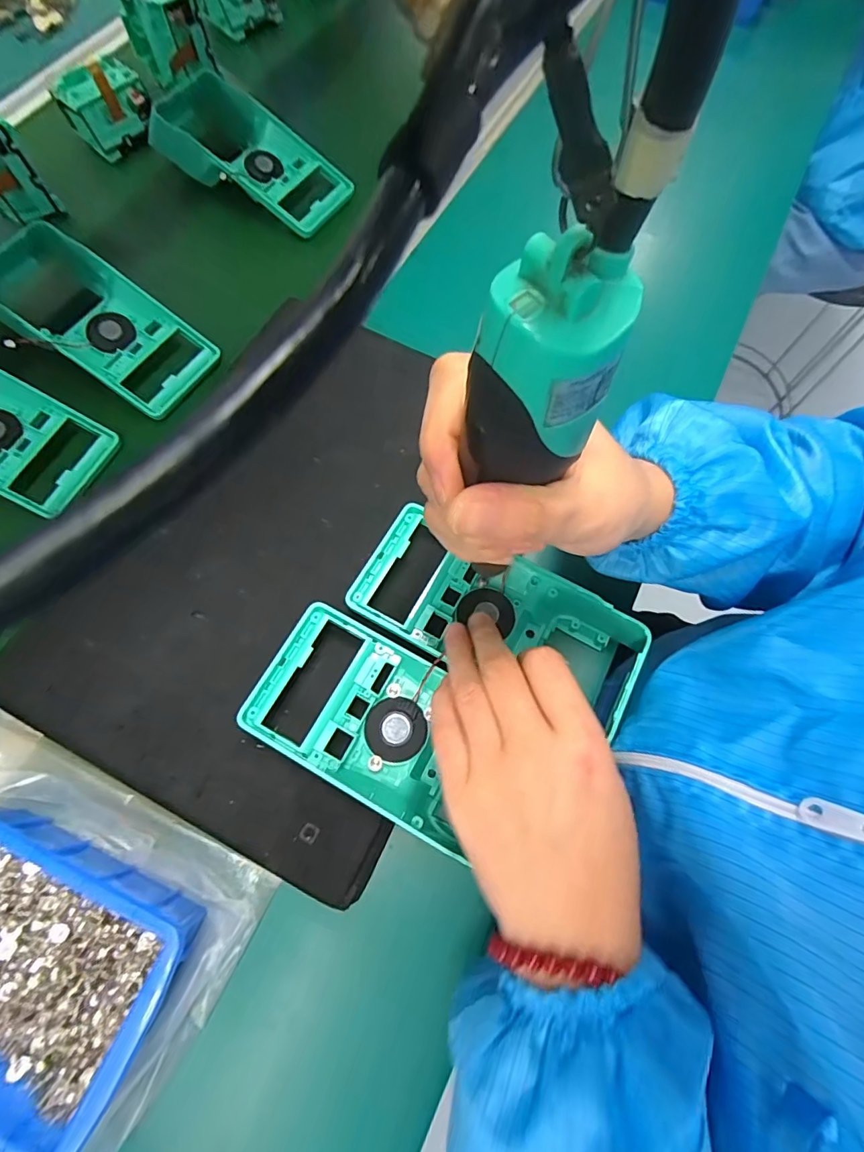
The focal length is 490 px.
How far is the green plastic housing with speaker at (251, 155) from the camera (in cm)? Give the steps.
Endpoints: (167, 94), (329, 219)
Actual size ≈ 19.6 cm
Apparent size = √((329 − 167)² + (219 − 94)²) = 205 px
Depth = focal length × actual size ÷ apparent size = 490 × 19.6 ÷ 205 = 46.8 cm
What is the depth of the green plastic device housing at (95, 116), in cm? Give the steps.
Endpoints: (75, 66), (136, 148)
Actual size ≈ 10.0 cm
Apparent size = √((136 − 75)² + (148 − 66)²) = 102 px
Depth = focal length × actual size ÷ apparent size = 490 × 10.0 ÷ 102 = 48.0 cm
